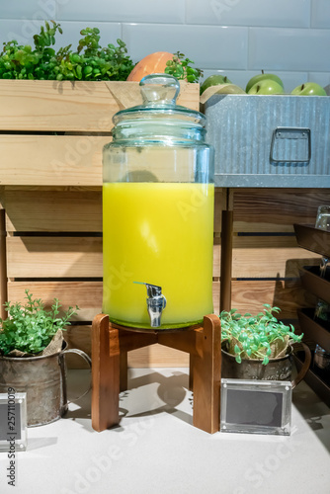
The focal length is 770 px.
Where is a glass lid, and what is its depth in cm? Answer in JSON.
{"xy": [160, 103], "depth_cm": 110.2}
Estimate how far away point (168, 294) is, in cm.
108.1
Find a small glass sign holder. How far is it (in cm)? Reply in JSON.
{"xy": [256, 406], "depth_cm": 109.7}
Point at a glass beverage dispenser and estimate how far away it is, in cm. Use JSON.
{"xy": [158, 212], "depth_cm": 106.6}
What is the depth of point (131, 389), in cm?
127.5
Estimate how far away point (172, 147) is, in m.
1.087
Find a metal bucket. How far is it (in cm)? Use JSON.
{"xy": [263, 370], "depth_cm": 112.4}
